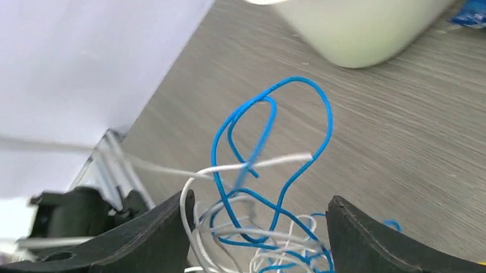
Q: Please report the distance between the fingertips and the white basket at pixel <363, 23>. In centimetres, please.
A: The gap between the jaw tips and the white basket at pixel <363, 23> is about 20.0 cm.
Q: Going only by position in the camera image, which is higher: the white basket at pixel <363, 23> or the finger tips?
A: The white basket at pixel <363, 23> is higher in the camera image.
